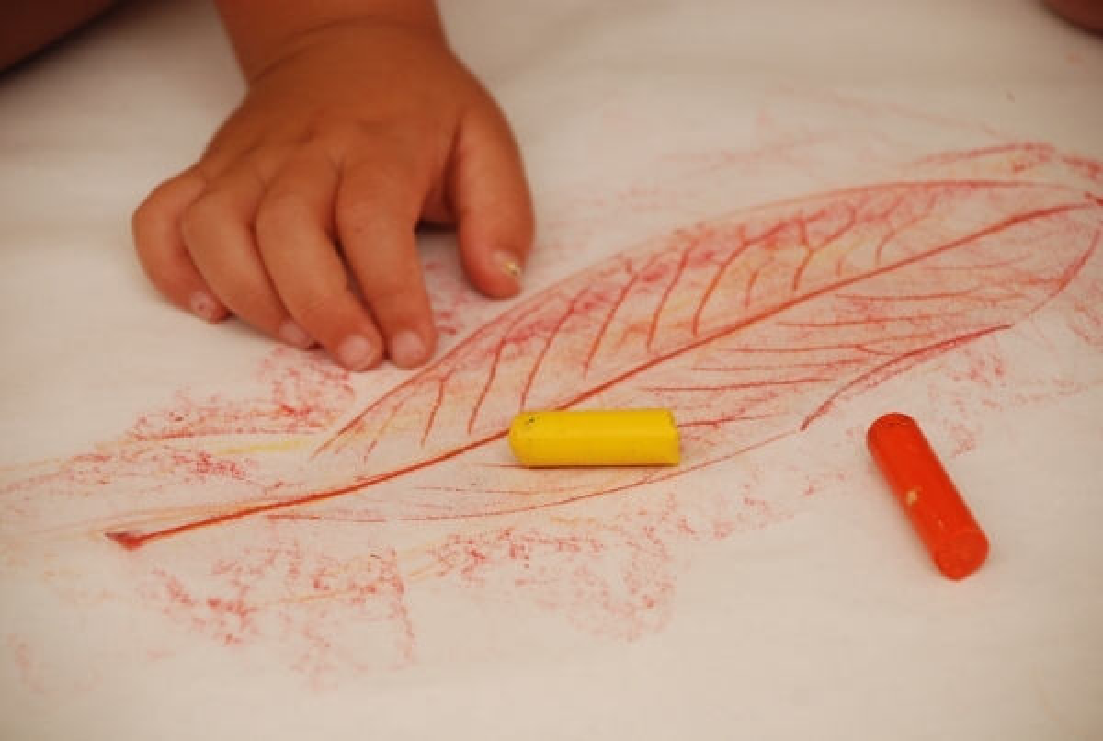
width check, the yellow crayon at [596, 438] vs 30 mm: is it wider
True or false? False
width check, the orange crayon at [927, 495] vs 21 mm: is it wider
True or false? False
Distance of the orange crayon at [927, 495] from the lens? 308 mm
The orange crayon at [927, 495] — real length? 36 mm
What's the span of the yellow crayon at [596, 438] along its longest direction? 35 mm
Looking at this photo, what's the depth of the yellow crayon at [596, 438]? 325 mm
